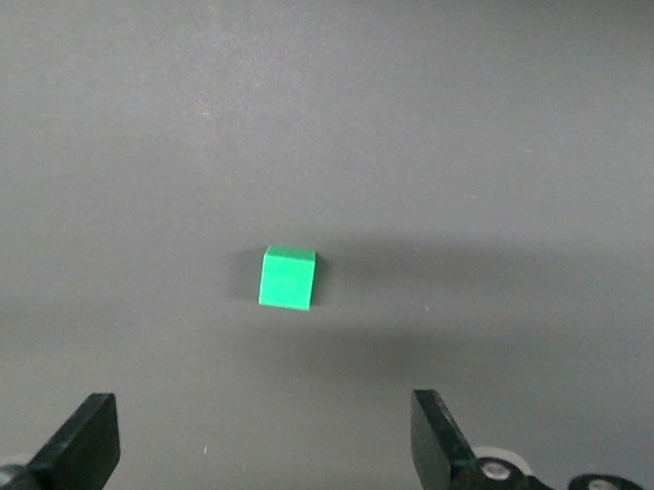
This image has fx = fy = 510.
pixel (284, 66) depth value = 35.2cm
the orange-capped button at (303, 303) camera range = no orange-capped button visible
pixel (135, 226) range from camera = 37.0cm
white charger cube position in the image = can't see any white charger cube
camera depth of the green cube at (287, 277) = 34.4cm
